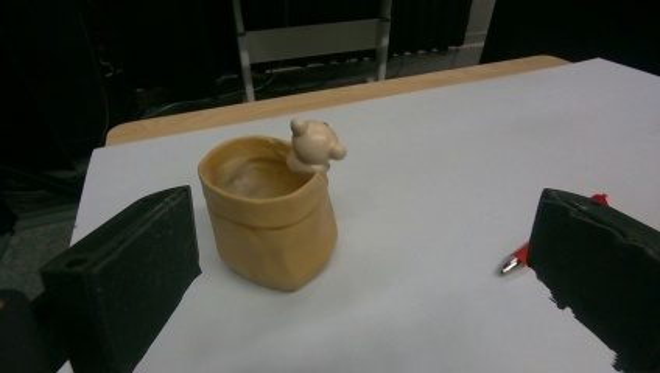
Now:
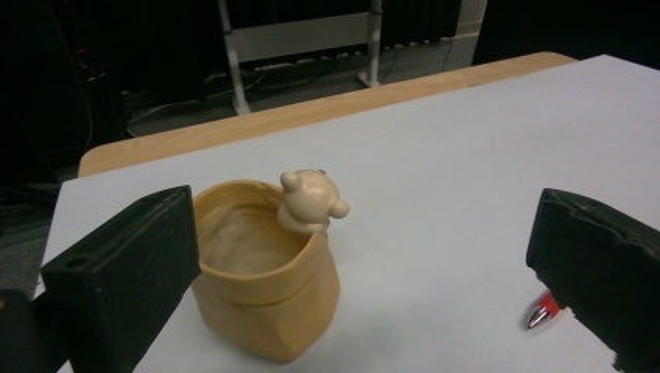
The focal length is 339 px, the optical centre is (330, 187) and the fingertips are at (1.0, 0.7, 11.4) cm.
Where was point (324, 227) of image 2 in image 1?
[325, 169]
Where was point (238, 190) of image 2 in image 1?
[253, 144]
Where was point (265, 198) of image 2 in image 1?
[276, 151]
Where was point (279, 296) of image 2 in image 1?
[285, 220]
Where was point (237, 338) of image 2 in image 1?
[247, 265]
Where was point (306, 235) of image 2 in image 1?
[309, 174]
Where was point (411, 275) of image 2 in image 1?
[402, 231]
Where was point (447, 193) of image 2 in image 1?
[441, 168]
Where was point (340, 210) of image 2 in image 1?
[338, 152]
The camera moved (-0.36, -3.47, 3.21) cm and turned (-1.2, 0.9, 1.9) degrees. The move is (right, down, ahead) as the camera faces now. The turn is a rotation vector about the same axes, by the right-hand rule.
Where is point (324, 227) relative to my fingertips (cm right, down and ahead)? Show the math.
Match in image 1: (325, 169)
Lens distortion: small
Without the rotation = (325, 169) rotated by (1.2, -0.9, -1.9) degrees = (319, 162)
Disparity in y = 162 - 227 = -65 px
Pixels from centre = 162 - 187 = -25 px
Depth = (focal length * move down - pixels from centre * move ahead) / disparity = (339 * (-3.47) - (-25) * 3.21) / (-65) = (-1176.33 - (-80.25)) / (-65) = -1096.08 / (-65) = 16.9 cm
Right of the camera = (x - centre x) * depth / focal length = (324 - 330) * 16.9 / 339 = -0.3 cm
Down from the camera = (y - centre y) * depth / focal length = (227 - 187) * 16.9 / 339 = 2.0 cm
From the fingertips = (right, down, depth) - fingertips = (-0.3, 2.0, 16.9) - (1.0, 0.7, 11.4) = (-1.3, 1.3, 5.5) cm
Between the fingers? no
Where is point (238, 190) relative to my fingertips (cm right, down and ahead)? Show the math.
Match in image 1: (253, 144)
Lens distortion: small
Without the rotation = (253, 144) rotated by (1.2, -0.9, -1.9) degrees = (246, 139)
Disparity in y = 139 - 190 = -51 px
Pixels from centre = 139 - 187 = -48 px
Depth = (focal length * move down - pixels from centre * move ahead) / disparity = (339 * (-3.47) - (-48) * 3.21) / (-51) = (-1176.33 - (-154.08)) / (-51) = -1022.25 / (-51) = 20.0 cm
Right of the camera = (x - centre x) * depth / focal length = (238 - 330) * 20.0 / 339 = -5.4 cm
Down from the camera = (y - centre y) * depth / focal length = (190 - 187) * 20.0 / 339 = 0.2 cm
From the fingertips = (right, down, depth) - fingertips = (-5.4, 0.2, 20.0) - (1.0, 0.7, 11.4) = (-6.4, -0.5, 8.6) cm
Between the fingers? no
